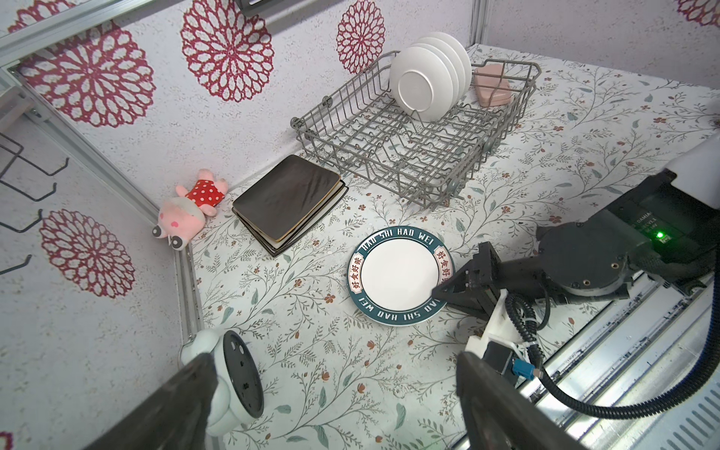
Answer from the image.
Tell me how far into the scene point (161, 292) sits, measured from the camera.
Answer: 565 mm.
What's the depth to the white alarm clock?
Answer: 319 mm.
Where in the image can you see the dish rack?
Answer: (389, 156)
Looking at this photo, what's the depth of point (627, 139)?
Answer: 492 mm.
